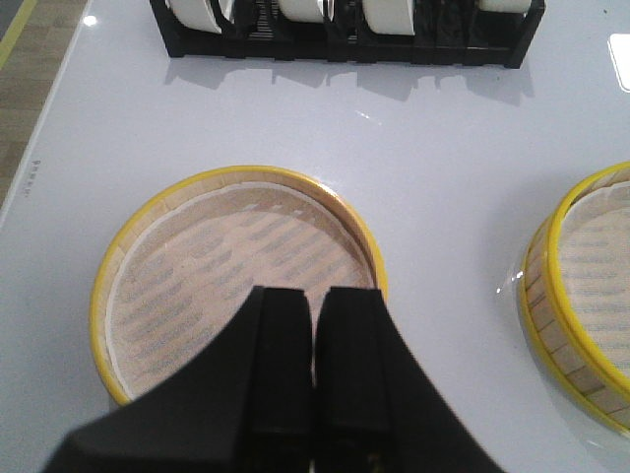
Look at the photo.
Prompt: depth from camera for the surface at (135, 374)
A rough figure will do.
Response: Looks like 35cm.

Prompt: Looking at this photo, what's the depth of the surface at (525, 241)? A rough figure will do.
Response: Roughly 44cm from the viewpoint.

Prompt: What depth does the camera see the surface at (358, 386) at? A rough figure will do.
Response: 8cm.

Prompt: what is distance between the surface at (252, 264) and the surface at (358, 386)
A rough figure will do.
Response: Looks like 34cm.

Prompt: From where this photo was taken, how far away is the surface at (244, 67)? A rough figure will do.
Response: The camera is 56cm from the surface at (244, 67).

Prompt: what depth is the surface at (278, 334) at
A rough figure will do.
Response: About 9cm.

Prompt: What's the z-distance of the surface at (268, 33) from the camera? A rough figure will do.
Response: Estimated at 55cm.

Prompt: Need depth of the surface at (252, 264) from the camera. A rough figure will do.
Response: 41cm or so.

